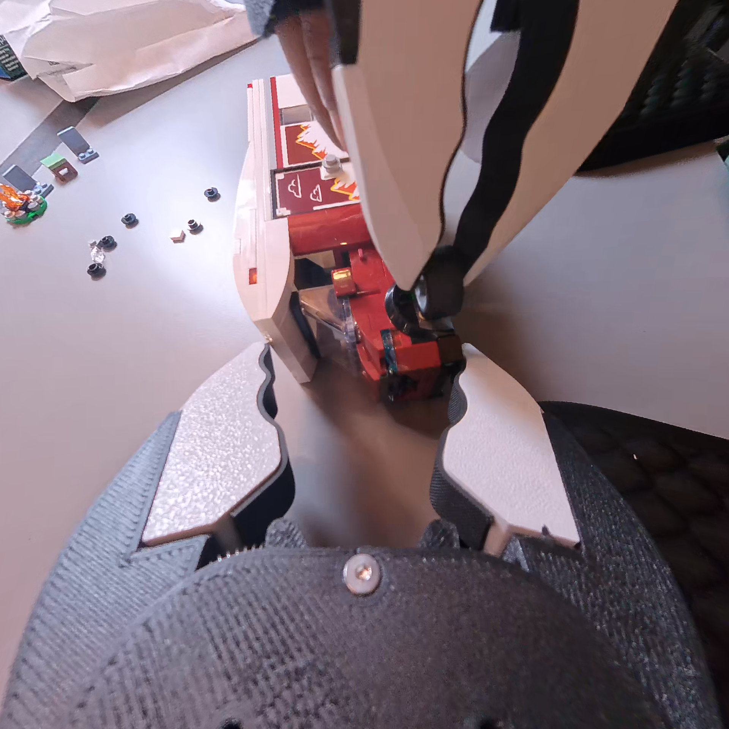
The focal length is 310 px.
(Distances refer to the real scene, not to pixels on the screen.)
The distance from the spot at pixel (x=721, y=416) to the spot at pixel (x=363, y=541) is 17.4 centimetres.
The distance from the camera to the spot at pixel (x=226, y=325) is 19.0 centimetres.
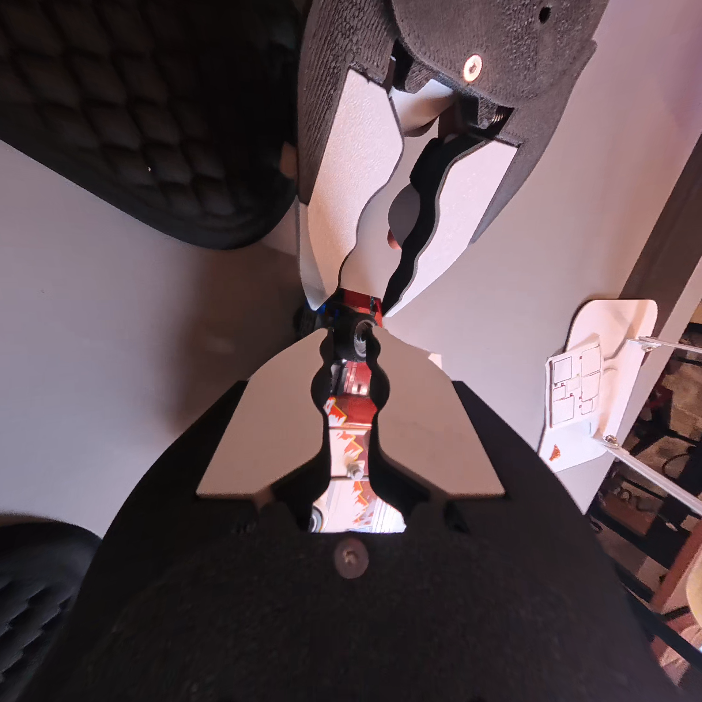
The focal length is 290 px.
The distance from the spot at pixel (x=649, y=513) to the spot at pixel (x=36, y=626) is 185.1 centimetres.
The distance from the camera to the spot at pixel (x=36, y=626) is 16.9 centimetres.
